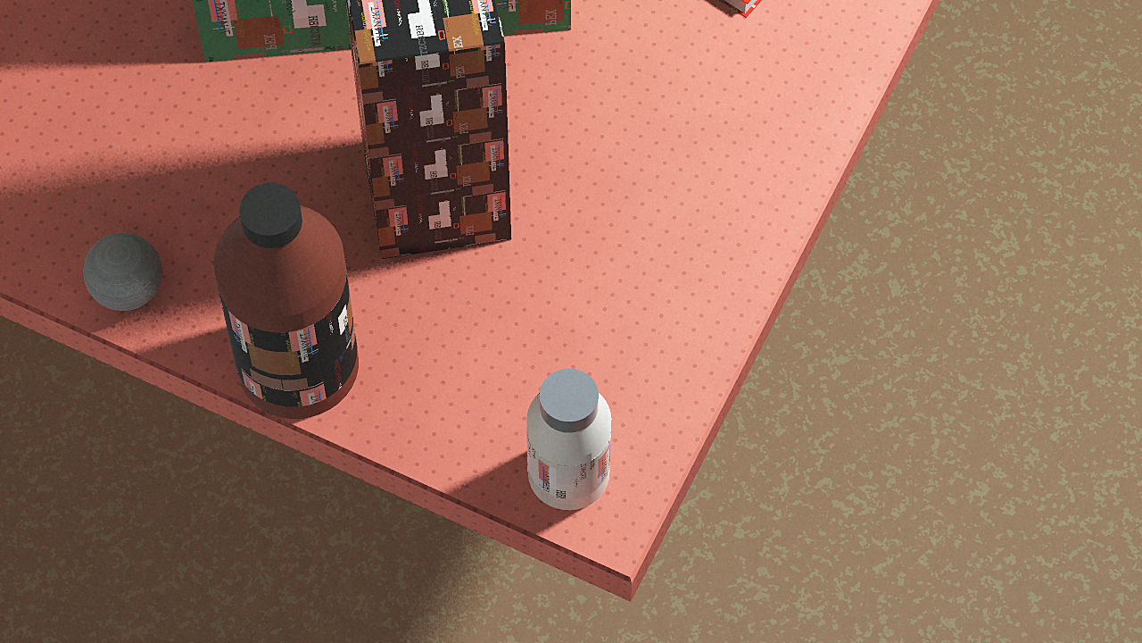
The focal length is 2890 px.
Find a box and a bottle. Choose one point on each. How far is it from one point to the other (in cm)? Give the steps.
Box: pixel (433, 121), depth ≈ 148.3 cm
Bottle: pixel (286, 304), depth ≈ 144.9 cm
Difference in the image plane ≈ 11.8 cm
Depth difference = 148.3 - 144.9 = 3.4 cm
Total distance = √(difference in the image plane² + depth difference²) = √(11.8² + 3.4²) = 12.3 cm
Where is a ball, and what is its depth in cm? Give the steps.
Pixel: (122, 271)
Edges: (95, 244), (150, 299)
Apparent span = √((150 - 95)² + (299 - 244)²) = 78 px
True span ≈ 4.2 cm
Depth = focal length · true span / apparent span = 2890 · 4.2 / 78 = 155.6 cm
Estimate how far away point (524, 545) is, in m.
1.54
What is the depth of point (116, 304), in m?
1.56
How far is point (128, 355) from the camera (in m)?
1.58
